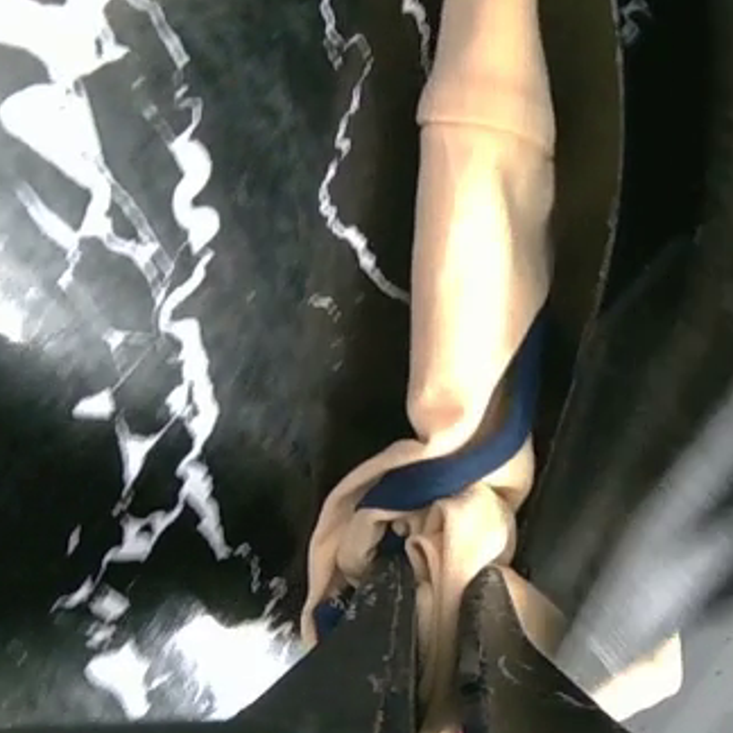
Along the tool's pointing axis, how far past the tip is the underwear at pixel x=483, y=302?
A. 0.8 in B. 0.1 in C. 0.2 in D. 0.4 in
A
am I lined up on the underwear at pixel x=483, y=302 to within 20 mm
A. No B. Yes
A
